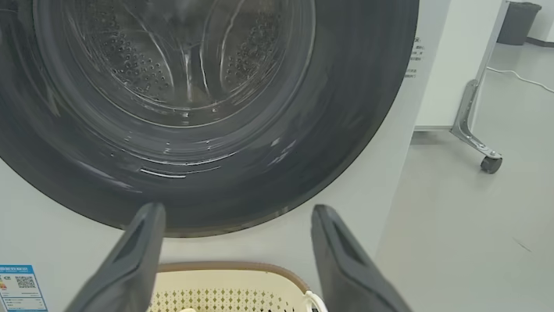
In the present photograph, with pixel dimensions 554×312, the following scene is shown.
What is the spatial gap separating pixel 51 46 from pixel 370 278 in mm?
431

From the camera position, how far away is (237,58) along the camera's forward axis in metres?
0.474

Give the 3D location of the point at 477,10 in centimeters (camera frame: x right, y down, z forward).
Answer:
(56.5, -41.3, 114.8)

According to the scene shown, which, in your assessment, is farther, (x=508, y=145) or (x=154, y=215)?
(x=508, y=145)

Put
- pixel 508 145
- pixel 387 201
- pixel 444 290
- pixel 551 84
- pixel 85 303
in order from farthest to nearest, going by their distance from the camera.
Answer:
pixel 551 84
pixel 508 145
pixel 444 290
pixel 387 201
pixel 85 303

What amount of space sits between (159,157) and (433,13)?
1.155ft

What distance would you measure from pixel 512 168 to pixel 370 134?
1010mm

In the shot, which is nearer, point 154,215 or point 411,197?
point 154,215

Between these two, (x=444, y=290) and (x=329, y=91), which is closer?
(x=329, y=91)

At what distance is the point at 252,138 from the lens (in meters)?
0.483

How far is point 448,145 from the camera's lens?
53.86 inches

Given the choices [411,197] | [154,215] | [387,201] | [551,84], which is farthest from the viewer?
[551,84]

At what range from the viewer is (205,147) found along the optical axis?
48.6cm

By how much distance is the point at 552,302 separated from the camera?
2.511 ft

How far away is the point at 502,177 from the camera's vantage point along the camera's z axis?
119.3cm

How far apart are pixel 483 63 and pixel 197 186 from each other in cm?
110.7

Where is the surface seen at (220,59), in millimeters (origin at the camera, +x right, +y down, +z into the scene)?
(-70, -119, 473)

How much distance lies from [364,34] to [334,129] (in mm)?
104

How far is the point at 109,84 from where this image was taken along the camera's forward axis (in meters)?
0.446

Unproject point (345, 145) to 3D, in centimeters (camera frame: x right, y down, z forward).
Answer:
(7.7, -1.2, 44.6)

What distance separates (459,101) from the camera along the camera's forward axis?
1285 mm

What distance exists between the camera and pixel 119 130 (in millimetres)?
458

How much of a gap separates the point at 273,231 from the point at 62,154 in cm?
29.6
